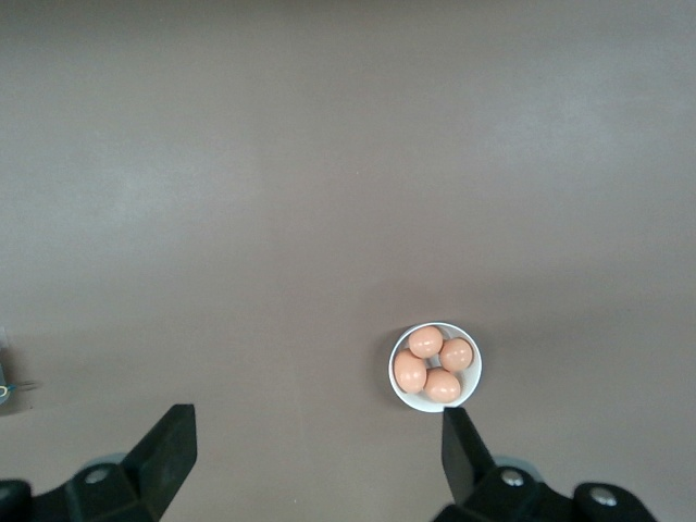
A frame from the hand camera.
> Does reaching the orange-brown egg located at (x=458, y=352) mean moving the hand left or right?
Right.
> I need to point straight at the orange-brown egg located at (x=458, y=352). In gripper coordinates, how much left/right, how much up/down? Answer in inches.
Right by 6.0 inches, down by 3.8 inches.
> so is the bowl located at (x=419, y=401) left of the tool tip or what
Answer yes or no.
No.
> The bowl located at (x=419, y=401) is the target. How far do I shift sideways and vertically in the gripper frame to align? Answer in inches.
Right by 4.0 inches, down by 6.4 inches.
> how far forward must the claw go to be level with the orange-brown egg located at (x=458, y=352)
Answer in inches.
14.2 inches.
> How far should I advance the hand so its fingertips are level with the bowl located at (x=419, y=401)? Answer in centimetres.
36.1 centimetres.
